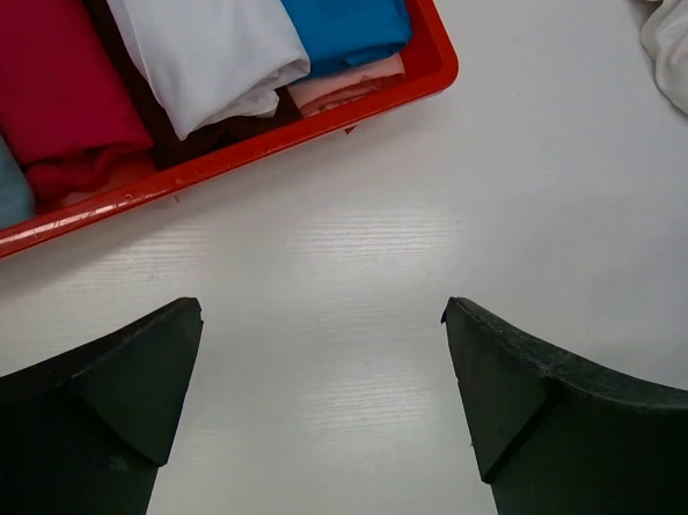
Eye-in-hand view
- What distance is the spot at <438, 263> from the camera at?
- The camera is 40.0 cm from the spot at <438, 263>.
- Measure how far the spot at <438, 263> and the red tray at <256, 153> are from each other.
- Just about 19.5 cm.
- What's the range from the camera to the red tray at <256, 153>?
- The red tray at <256, 153> sits about 28.0 cm away.
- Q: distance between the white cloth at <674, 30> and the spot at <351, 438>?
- Just about 55.7 cm.
